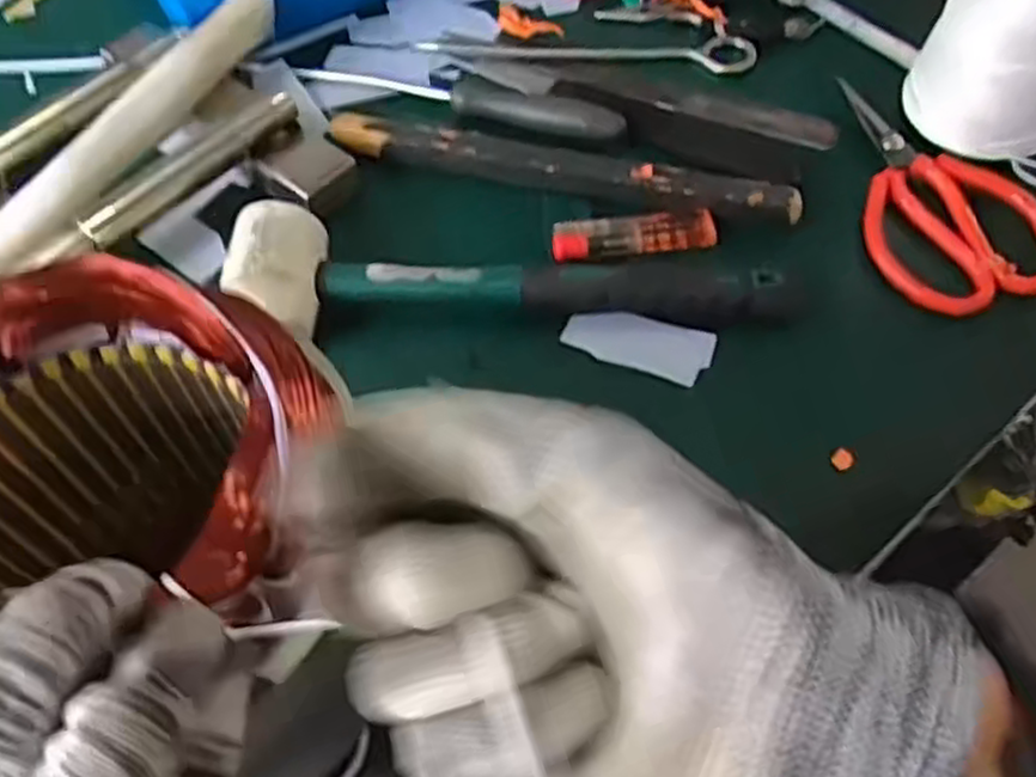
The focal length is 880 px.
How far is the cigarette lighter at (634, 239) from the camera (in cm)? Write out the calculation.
Edges: (551, 245), (717, 228)
Physical size: about 8.9 cm
Apparent size = sqrt((717 - 551)^2 + (245 - 228)^2) = 167 px
Distance from the camera = focal length * physical size / apparent size = 880 * 8.9 / 167 = 46.9 cm
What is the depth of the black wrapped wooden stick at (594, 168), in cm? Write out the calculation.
Edges: (329, 129), (803, 212)
Physical size: about 26.7 cm
Apparent size = sqrt((803 - 329)^2 + (212 - 129)^2) = 481 px
Distance from the camera = focal length * physical size / apparent size = 880 * 26.7 / 481 = 48.8 cm
